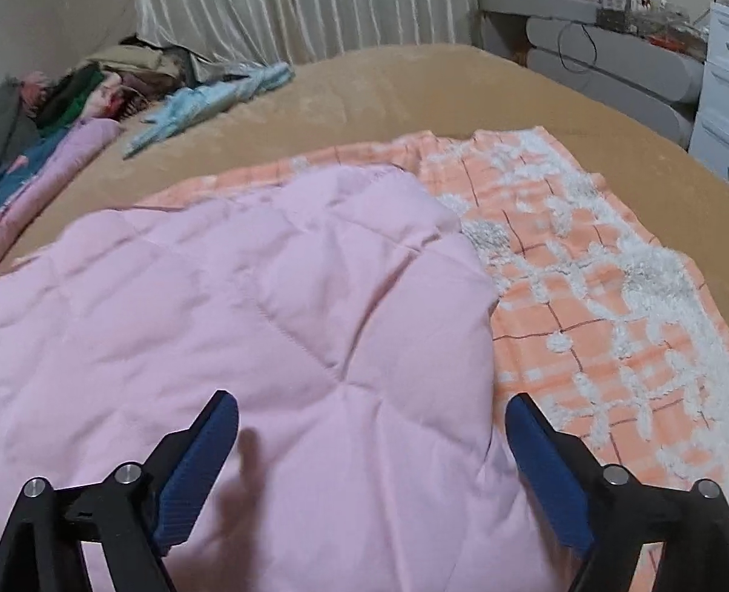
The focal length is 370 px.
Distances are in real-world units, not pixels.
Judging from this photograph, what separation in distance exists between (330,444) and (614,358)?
185 millimetres

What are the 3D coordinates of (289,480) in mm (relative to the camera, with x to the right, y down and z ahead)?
(-25, 60, 108)

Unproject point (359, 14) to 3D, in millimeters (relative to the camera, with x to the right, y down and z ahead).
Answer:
(-40, -1825, 1901)

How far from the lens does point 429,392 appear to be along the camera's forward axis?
11.6 centimetres

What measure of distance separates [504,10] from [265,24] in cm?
150.8

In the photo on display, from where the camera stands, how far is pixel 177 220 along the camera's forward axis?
0.750 ft

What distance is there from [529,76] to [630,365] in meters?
0.80

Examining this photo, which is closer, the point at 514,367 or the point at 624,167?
the point at 514,367

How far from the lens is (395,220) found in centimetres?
19.1

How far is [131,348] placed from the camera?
0.471ft

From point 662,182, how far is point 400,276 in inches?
15.66

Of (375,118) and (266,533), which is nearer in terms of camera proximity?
(266,533)

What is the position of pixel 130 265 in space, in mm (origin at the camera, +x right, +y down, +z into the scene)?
(-143, -19, 194)

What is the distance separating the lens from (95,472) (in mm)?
104

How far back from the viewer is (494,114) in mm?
513

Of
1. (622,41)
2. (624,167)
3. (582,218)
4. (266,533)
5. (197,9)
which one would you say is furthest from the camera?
(197,9)

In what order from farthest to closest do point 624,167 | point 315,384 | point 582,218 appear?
1. point 624,167
2. point 582,218
3. point 315,384

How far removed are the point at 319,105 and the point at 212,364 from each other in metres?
0.69

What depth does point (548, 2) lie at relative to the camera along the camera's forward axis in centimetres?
123.9

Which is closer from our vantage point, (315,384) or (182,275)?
(315,384)

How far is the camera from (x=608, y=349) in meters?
0.20

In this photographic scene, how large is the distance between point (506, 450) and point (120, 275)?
0.22 m

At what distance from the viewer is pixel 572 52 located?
1204 mm
